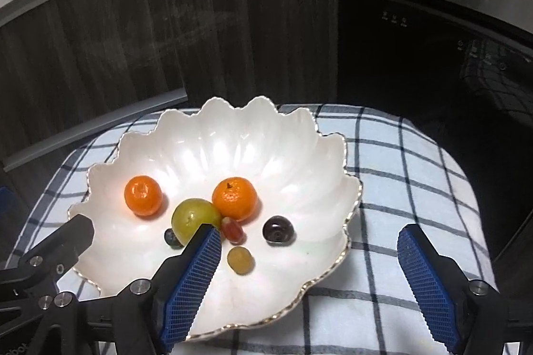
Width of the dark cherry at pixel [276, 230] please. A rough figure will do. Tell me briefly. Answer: roughly 3 cm
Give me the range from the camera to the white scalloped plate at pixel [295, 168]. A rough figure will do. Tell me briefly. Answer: Approximately 32 cm.
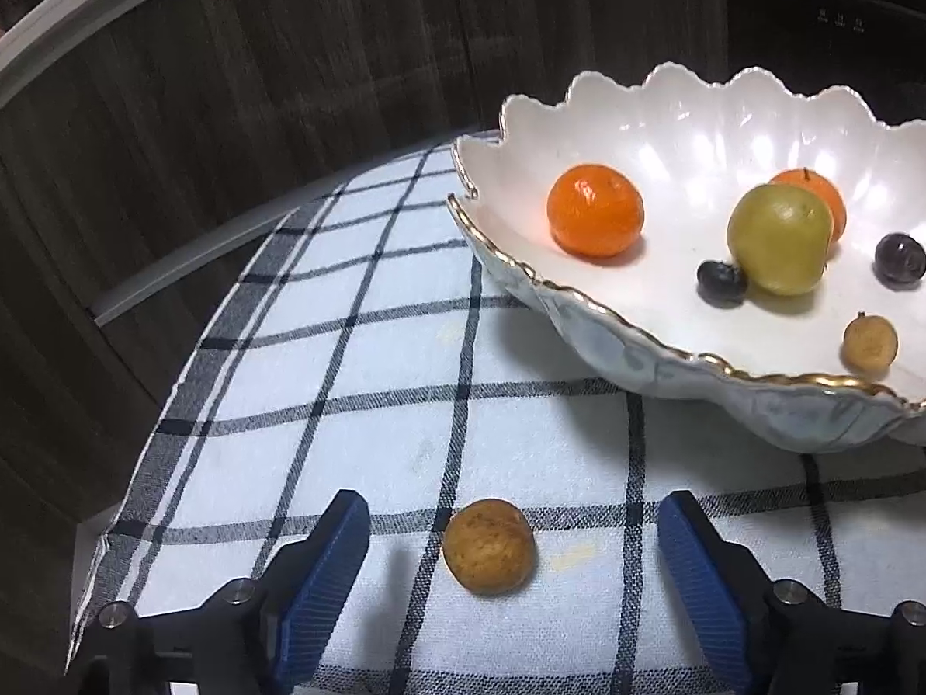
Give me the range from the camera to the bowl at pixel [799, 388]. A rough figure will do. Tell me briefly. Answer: Approximately 8 cm.
